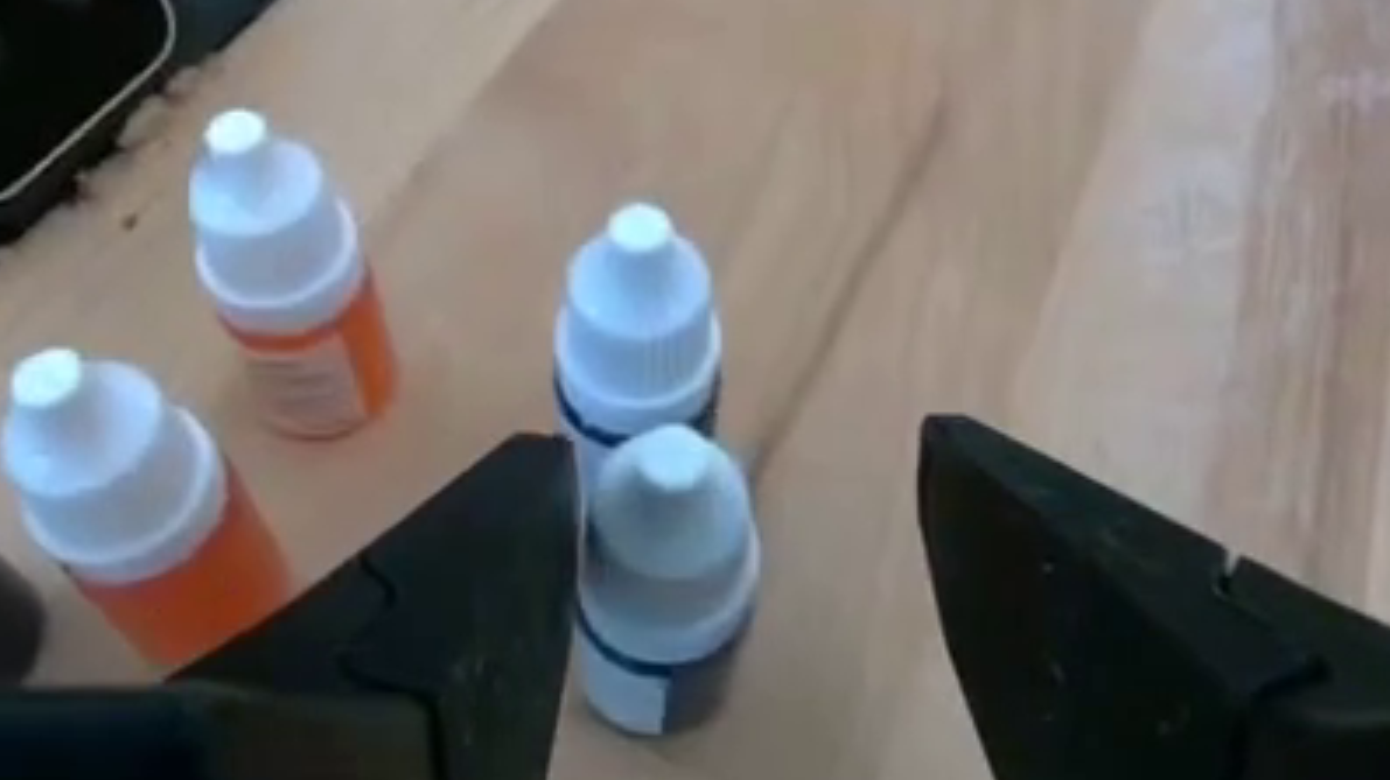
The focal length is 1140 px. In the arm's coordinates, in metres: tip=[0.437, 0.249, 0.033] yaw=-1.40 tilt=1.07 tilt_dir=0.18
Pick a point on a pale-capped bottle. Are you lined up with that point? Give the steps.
Pale-capped bottle: at (666, 571)
Spot straight below the gripper: (734, 608)
Gap right in the picture: about -0.009 m
Gap up in the picture: about -0.014 m, ignoring height (the point only appears above the landing spot because of the viewpoint)
Picture right, in the arm's axes = (cos(yaw), sin(yaw)) = (cos(-1.40), sin(-1.40)) = (0.170, -0.985)
Picture up, in the arm's axes = (-sin(yaw), cos(yaw)) = (0.985, 0.170)
Move = gap right * picture right + gap up * picture up = -0.009 * (0.170, -0.985) + (-0.014) * (0.985, 0.170) = (-0.015, 0.006) m
New position = tip + move = (0.437, 0.249) + (-0.015, 0.006) = (0.422, 0.255) m
Length of the move = sqrt((-0.015)^2 + 0.006^2) = 0.016 m
Lined up (within 0.02 m)? 0.016 < 0.02, so yes
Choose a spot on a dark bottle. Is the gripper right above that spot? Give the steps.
Dark bottle: at (638, 344)
Spot straight below the gripper: (734, 608)
Gap right in the picture: about -0.011 m
Gap up in the picture: about 0.010 m
Picture right, in the arm's axes = (cos(yaw), sin(yaw)) = (cos(-1.40), sin(-1.40)) = (0.170, -0.985)
Picture up, in the arm's axes = (-sin(yaw), cos(yaw)) = (0.985, 0.170)
Move = gap right * picture right + gap up * picture up = -0.011 * (0.170, -0.985) + 0.010 * (0.985, 0.170) = (0.008, 0.013) m
New position = tip + move = (0.437, 0.249) + (0.008, 0.013) = (0.445, 0.262) m
Length of the move = sqrt(0.008^2 + 0.013^2) = 0.015 m
Lined up (within 0.02 m)? 0.015 < 0.02, so yes
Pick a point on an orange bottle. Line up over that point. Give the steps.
Orange bottle: at (295, 288)
Spot straight below the gripper: (734, 608)
Gap right in the picture: about -0.049 m
Gap up in the picture: about 0.022 m
Picture right, in the arm's axes = (cos(yaw), sin(yaw)) = (cos(-1.40), sin(-1.40)) = (0.170, -0.985)
Picture up, in the arm's axes = (-sin(yaw), cos(yaw)) = (0.985, 0.170)
Move = gap right * picture right + gap up * picture up = -0.049 * (0.170, -0.985) + 0.022 * (0.985, 0.170) = (0.013, 0.052) m
New position = tip + move = (0.437, 0.249) + (0.013, 0.052) = (0.450, 0.301) m
Length of the move = sqrt(0.013^2 + 0.052^2) = 0.054 m
Lined up already (within 0.02 m)? 0.054 >= 0.02, so no
